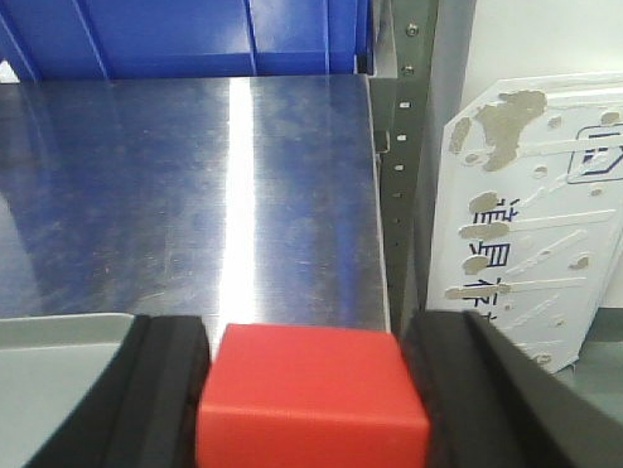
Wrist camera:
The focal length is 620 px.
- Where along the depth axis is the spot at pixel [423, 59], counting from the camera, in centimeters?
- 69.5 centimeters.
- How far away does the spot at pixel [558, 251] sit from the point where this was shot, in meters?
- 1.010 meters.
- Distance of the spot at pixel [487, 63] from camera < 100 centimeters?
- Yes.
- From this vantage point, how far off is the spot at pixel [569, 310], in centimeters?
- 112.0 centimeters.
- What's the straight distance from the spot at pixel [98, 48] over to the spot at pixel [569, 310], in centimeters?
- 91.3 centimeters.
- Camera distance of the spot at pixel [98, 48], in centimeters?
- 53.7 centimeters.
